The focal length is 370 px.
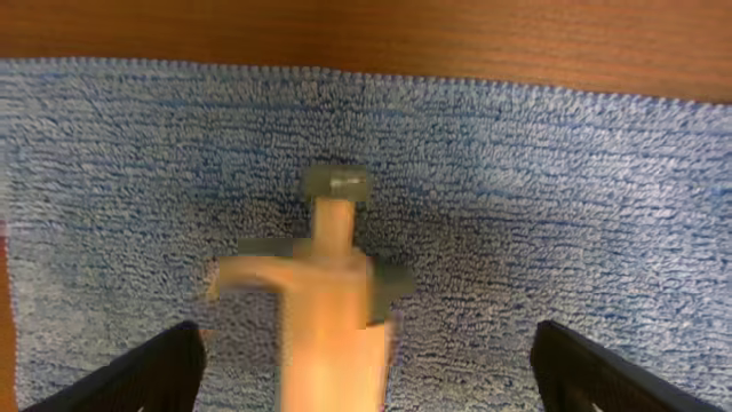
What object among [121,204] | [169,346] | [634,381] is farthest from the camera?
[121,204]

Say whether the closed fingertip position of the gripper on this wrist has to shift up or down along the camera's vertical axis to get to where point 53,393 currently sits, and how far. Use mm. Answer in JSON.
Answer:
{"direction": "down", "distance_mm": 40}

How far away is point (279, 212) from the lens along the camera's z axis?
121mm

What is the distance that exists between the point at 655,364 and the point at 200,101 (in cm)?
16.8

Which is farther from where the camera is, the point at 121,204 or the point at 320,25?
the point at 121,204

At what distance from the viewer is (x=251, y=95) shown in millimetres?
114

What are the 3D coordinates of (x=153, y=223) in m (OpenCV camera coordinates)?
(-0.070, 0.005, 0.127)

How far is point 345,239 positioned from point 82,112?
9.7cm

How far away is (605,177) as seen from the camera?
0.353 ft

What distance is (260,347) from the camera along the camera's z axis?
0.441 feet

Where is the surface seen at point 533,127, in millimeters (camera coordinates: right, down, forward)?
(51, -23, 107)

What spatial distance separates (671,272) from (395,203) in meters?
0.087

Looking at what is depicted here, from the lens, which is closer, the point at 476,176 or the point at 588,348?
the point at 588,348

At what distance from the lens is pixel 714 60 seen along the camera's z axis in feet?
0.323

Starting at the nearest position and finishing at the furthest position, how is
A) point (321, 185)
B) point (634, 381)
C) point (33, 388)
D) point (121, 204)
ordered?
point (634, 381) < point (321, 185) < point (121, 204) < point (33, 388)

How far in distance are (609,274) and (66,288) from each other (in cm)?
18.9

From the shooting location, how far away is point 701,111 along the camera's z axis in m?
0.100

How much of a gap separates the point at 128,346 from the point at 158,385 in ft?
0.243

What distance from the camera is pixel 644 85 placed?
101 mm

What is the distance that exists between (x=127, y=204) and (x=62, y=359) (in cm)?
7.5

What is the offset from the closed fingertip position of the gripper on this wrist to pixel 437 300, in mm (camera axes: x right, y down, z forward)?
(26, -5, 26)

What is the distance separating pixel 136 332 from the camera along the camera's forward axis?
0.455 feet

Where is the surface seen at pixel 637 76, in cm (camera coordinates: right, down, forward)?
(7.7, -3.6, 10.1)

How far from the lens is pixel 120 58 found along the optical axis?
115mm

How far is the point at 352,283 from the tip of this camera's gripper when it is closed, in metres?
0.016

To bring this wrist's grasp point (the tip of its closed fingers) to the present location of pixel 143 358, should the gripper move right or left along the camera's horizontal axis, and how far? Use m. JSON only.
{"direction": "left", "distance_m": 0.045}

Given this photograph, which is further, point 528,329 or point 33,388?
point 33,388
